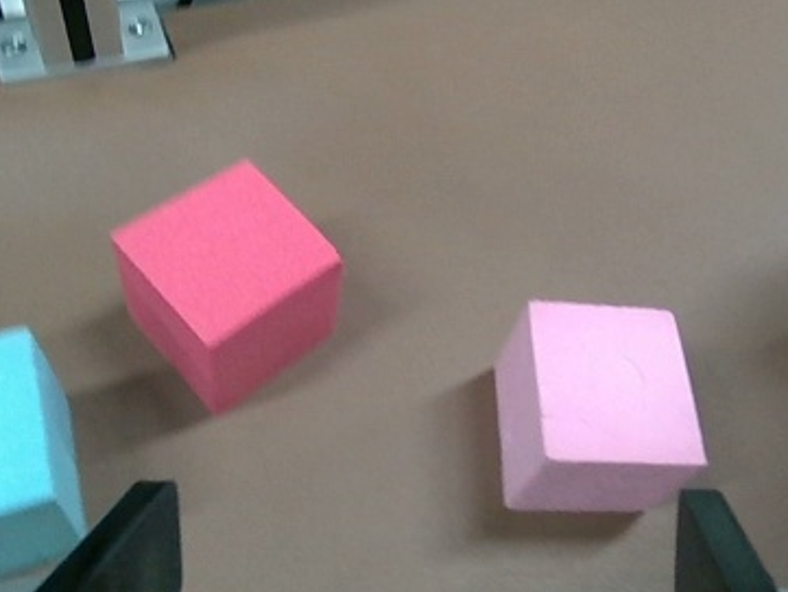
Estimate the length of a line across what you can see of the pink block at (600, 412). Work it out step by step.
Actual span ≈ 8.2 cm
Edge pixels: (600, 304), (600, 512)
Span in the image = 512 - 304 = 208 px
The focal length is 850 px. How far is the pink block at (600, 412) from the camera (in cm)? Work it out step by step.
Depth = focal length × actual span / span in the image = 850 × 8.2 / 208 = 33.5 cm
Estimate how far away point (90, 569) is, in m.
0.12
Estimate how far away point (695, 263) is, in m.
0.43
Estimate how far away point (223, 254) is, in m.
0.31
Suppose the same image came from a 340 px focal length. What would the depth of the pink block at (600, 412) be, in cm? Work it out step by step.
Depth = focal length × actual span / span in the image = 340 × 8.2 / 208 = 13.4 cm
